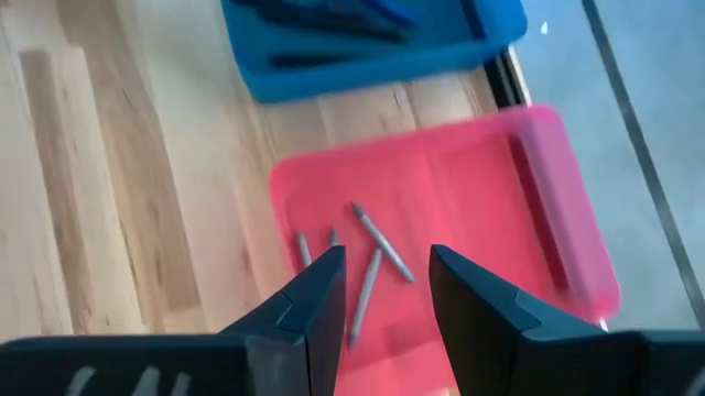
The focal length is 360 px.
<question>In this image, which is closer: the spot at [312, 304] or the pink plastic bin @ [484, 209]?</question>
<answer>the spot at [312, 304]</answer>
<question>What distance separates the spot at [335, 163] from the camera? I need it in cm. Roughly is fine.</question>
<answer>32cm</answer>
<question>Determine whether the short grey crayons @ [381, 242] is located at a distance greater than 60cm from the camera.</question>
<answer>no</answer>
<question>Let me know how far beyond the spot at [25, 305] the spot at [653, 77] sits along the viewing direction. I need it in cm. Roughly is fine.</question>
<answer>116cm</answer>
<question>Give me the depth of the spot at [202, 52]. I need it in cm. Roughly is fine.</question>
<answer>31cm</answer>
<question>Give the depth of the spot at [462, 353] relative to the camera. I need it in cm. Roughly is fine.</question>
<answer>8cm</answer>
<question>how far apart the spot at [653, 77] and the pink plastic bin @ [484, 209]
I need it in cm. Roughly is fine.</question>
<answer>157cm</answer>
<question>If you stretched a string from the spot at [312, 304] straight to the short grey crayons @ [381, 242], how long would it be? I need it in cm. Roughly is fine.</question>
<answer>25cm</answer>
